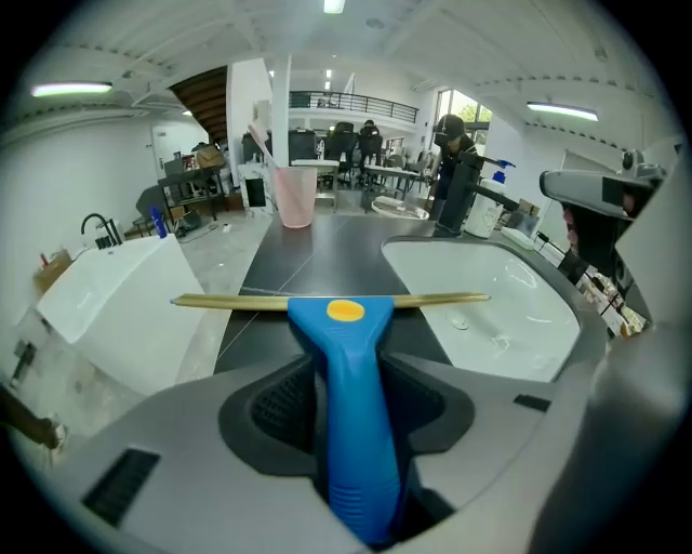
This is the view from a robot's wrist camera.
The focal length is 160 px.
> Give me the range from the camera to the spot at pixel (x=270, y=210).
Roughly 250.7 centimetres.
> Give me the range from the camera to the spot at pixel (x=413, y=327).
Roughly 15.7 centimetres.
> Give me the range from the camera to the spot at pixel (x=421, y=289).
Roughly 21.1 centimetres.
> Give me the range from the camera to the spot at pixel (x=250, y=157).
Roughly 240.3 centimetres.
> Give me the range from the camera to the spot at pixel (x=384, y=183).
Roughly 319.1 centimetres.
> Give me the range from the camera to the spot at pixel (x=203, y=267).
Roughly 144.9 centimetres.
